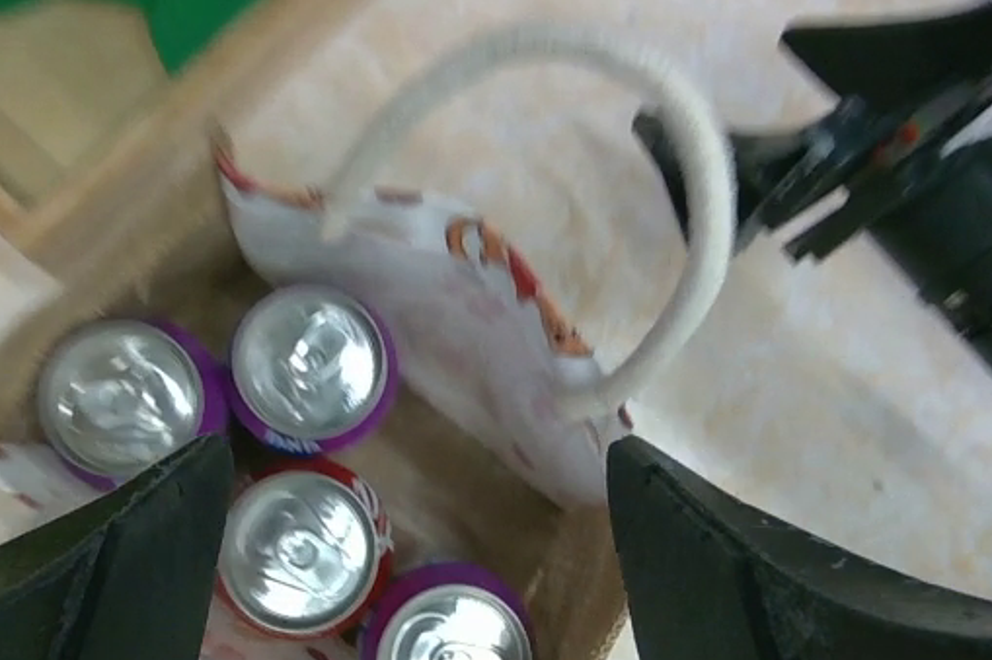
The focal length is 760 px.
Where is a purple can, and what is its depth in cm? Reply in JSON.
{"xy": [129, 388], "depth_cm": 26.2}
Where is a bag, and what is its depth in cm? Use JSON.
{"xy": [511, 402], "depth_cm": 32.1}
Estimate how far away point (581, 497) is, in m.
0.32
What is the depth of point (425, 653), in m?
0.26
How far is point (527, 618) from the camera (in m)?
0.27
